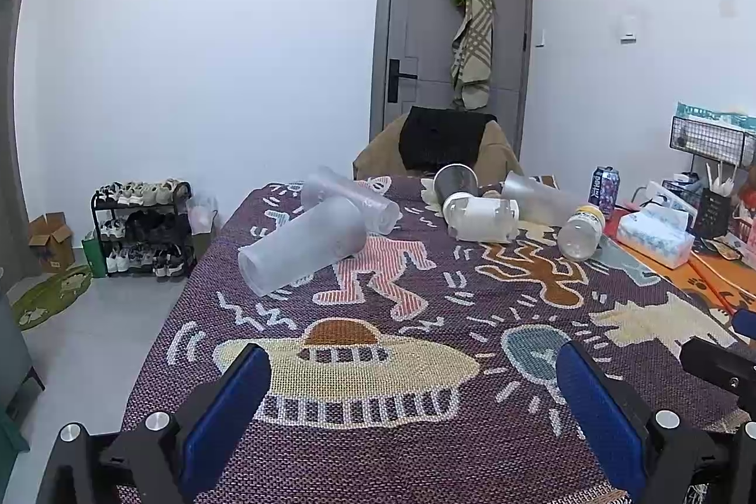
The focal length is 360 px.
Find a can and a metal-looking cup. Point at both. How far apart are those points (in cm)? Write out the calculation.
Can: pixel (603, 189), depth: about 70.7 cm
Metal-looking cup: pixel (455, 179), depth: about 65.3 cm
Gap across the image: about 34.0 cm
Depth gap = 70.7 - 65.3 = 5.4 cm
Total distance = sqrt(gap across the image^2 + depth gap^2) = sqrt(34.0^2 + 5.4^2) = 34.4 cm
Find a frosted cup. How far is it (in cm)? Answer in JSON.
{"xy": [300, 244], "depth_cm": 40.4}
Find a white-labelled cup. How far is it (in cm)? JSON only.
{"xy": [479, 216], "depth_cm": 52.8}
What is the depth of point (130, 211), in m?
1.588
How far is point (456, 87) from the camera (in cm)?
177.0
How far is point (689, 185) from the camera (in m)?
0.769
